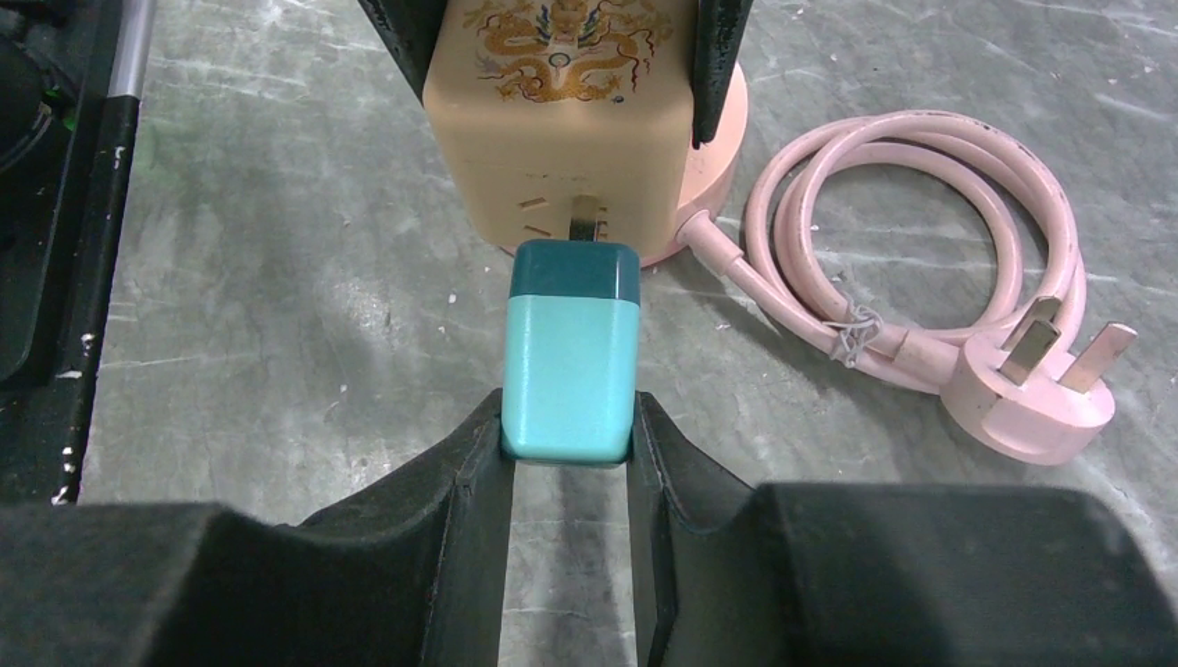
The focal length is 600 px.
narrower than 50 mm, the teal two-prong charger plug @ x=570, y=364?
yes
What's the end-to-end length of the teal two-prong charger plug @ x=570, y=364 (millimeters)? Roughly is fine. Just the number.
44
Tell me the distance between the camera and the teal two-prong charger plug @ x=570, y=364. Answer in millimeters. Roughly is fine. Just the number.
117
